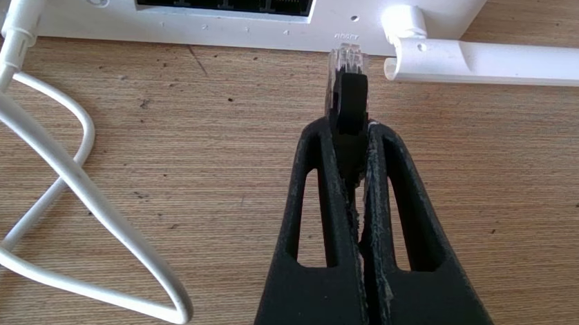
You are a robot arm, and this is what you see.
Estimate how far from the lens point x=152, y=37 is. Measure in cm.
15.6cm.
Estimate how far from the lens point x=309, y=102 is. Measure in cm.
15.5cm.
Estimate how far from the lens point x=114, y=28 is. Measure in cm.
15.2cm.
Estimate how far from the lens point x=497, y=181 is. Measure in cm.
14.9cm.
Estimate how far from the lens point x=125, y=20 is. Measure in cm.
14.9cm.
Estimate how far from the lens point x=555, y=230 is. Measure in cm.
14.3cm.
